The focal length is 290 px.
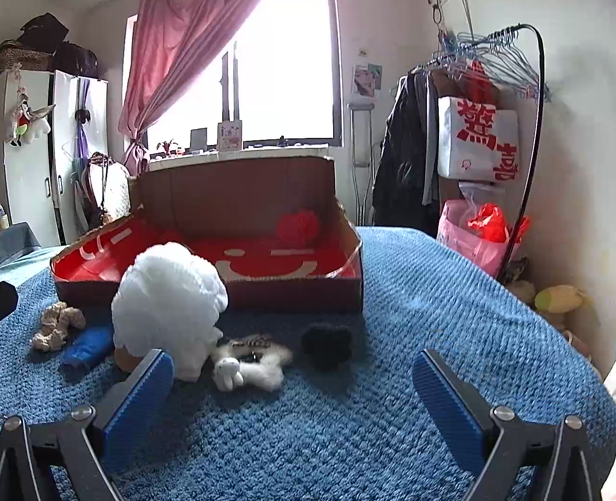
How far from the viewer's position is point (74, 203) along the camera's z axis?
147.2 cm

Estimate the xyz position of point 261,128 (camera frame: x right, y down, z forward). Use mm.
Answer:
(-332, -901, 1993)

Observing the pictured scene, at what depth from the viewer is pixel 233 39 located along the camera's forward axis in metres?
1.676

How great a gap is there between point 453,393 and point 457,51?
54.52 inches

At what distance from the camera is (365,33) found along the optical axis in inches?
65.06

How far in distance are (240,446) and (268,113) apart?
216.0cm

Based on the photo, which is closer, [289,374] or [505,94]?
[289,374]

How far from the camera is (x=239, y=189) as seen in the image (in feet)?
1.566

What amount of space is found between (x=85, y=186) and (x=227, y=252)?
5.534ft

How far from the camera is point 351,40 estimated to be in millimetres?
1681

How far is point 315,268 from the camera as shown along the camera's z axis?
0.374m

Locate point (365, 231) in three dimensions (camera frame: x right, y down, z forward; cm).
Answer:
(11.0, -3.7, 55.0)

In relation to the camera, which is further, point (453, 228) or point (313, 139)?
point (313, 139)

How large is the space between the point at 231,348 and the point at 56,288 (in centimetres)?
24.8

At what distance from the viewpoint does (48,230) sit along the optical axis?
1.258m

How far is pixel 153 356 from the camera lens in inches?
3.72

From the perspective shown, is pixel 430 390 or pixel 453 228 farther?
pixel 453 228

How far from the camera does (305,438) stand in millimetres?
139

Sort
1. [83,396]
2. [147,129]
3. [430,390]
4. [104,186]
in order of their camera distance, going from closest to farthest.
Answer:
[430,390]
[83,396]
[104,186]
[147,129]

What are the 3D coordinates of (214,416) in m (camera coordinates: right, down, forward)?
(-0.057, 0.102, 0.152)

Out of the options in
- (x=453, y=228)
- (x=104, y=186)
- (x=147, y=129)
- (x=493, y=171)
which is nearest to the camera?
(x=453, y=228)

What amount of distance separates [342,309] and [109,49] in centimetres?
275.6

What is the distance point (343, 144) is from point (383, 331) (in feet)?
6.210
